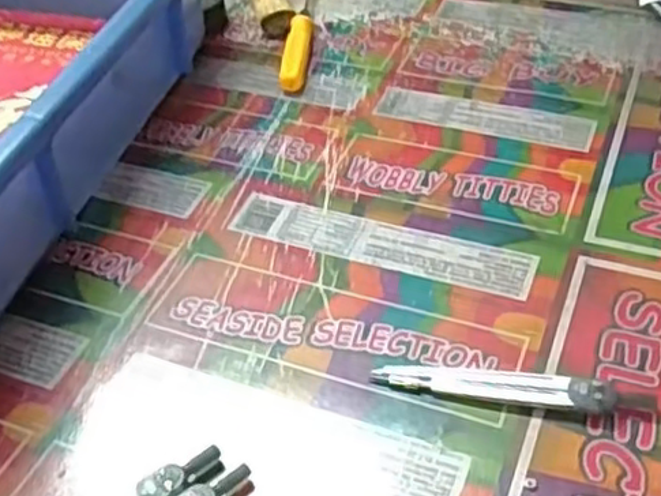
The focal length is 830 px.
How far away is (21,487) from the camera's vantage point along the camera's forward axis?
1.083 ft

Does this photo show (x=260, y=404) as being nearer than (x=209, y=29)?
Yes

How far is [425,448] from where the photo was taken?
0.32 m

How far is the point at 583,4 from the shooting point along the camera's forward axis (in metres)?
0.55

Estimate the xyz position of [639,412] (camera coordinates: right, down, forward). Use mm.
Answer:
(123, 65, 326)

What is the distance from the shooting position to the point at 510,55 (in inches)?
20.41

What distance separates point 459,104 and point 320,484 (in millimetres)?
255

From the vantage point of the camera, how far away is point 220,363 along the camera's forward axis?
0.37 m

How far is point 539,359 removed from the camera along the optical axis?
1.153 feet

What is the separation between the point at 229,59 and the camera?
0.54 metres

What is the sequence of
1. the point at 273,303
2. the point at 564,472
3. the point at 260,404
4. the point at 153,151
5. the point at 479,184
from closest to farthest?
the point at 564,472 < the point at 260,404 < the point at 273,303 < the point at 479,184 < the point at 153,151

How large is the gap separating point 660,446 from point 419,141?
0.22 m

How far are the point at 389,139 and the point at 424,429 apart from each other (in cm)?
19.1

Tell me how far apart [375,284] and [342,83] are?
169mm

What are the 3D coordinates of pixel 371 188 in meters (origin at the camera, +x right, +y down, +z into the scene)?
(0.022, -0.031, 0.439)

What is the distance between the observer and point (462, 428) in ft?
1.08

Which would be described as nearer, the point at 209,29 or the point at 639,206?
the point at 639,206

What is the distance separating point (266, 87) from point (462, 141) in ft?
0.43

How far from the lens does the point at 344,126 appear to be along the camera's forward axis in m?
0.48

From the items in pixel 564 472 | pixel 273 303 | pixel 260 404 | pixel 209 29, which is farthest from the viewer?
pixel 209 29

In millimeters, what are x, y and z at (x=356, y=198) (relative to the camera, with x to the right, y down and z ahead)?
(14, -26, 435)

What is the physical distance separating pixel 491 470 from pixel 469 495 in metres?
0.01
